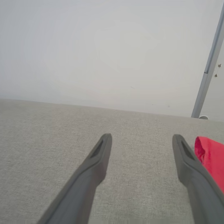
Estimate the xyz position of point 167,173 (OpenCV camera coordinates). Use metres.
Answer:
(0.088, 0.099, 0.233)

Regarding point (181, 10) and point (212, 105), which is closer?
point (181, 10)

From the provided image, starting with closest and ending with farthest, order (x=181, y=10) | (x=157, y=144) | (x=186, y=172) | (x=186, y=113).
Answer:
1. (x=186, y=172)
2. (x=157, y=144)
3. (x=181, y=10)
4. (x=186, y=113)

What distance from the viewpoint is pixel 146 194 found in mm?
207

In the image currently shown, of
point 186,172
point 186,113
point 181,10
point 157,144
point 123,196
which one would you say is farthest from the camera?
point 186,113

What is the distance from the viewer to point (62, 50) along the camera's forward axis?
0.564 meters

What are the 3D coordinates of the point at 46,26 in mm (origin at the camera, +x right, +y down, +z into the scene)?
(-209, -276, 530)

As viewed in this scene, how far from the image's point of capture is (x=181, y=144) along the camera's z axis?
0.289 feet

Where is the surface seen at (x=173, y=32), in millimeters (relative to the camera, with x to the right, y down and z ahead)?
(194, -254, 456)

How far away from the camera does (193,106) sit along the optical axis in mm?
558

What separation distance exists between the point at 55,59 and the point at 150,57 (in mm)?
340

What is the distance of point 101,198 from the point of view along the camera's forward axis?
0.207 m

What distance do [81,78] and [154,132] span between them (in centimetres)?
38.2

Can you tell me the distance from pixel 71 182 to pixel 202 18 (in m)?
0.557

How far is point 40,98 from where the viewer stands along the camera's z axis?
0.668 meters

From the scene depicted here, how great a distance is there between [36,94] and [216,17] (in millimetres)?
698

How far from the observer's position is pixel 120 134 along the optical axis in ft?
1.045

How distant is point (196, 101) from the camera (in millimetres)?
560

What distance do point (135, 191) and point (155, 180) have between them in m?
0.036

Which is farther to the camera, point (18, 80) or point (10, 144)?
point (18, 80)

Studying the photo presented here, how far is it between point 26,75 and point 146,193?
2.022 ft

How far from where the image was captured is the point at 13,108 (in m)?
0.433

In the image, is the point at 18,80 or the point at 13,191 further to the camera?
the point at 18,80
